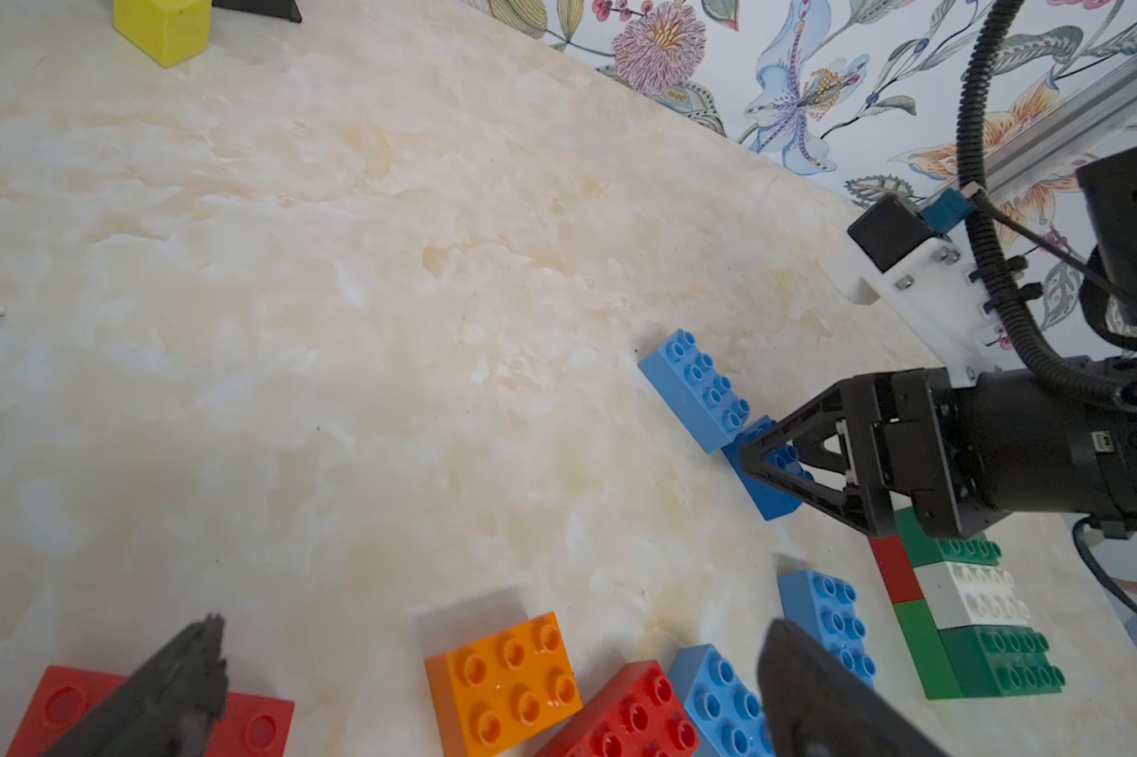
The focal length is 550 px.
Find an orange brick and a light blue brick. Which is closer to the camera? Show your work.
Orange brick: at (504, 687), depth ≈ 18.6 cm
Light blue brick: at (815, 598), depth ≈ 27.5 cm
Compare the depths: 18.6 < 27.5
Closer: orange brick
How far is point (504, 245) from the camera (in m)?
0.324
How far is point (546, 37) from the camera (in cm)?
49.7
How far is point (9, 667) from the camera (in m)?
0.147
